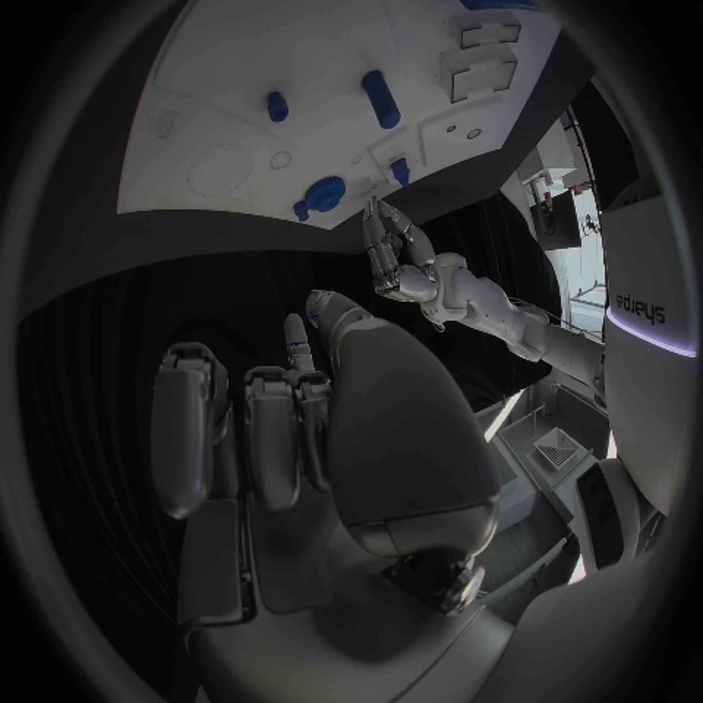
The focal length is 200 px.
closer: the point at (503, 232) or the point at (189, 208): the point at (189, 208)
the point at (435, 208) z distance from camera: 54.5 cm
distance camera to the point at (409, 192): 36.5 cm
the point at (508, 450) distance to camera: 188.4 cm
